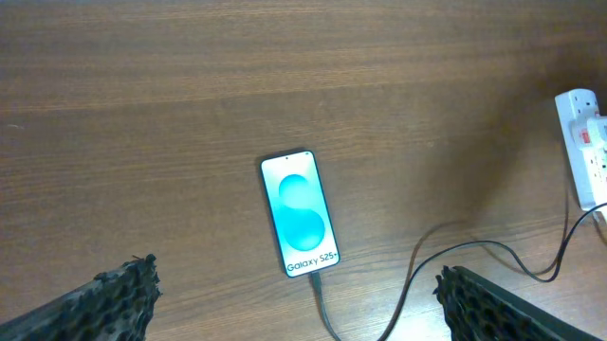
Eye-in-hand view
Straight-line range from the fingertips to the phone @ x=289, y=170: 0.320 m.
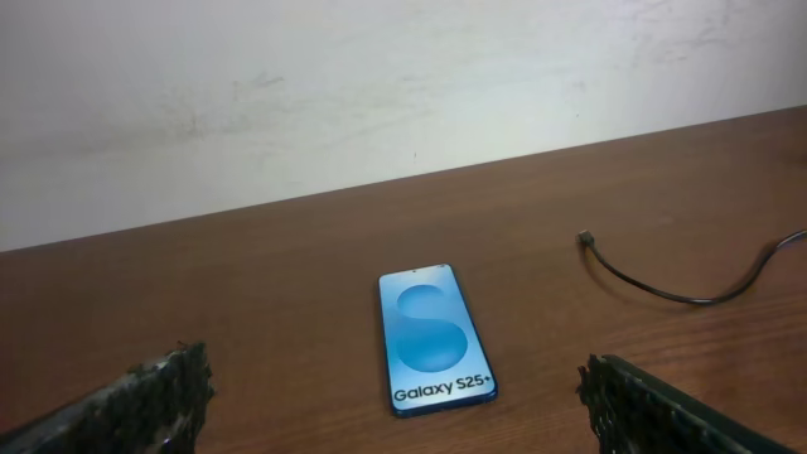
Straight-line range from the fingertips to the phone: 0.220 m.
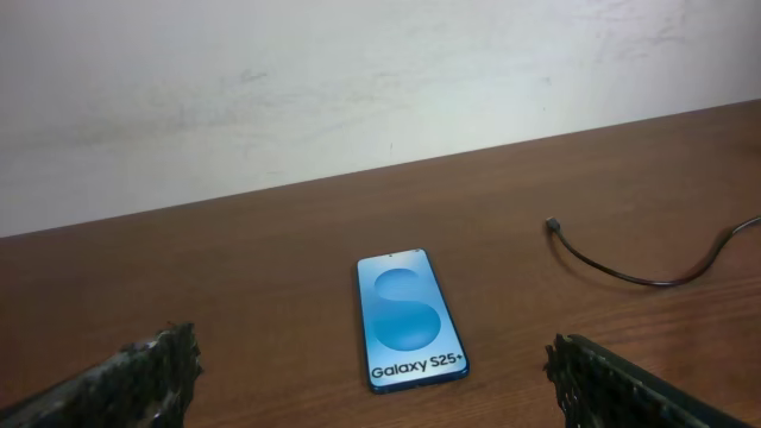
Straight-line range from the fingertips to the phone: 0.220 m.
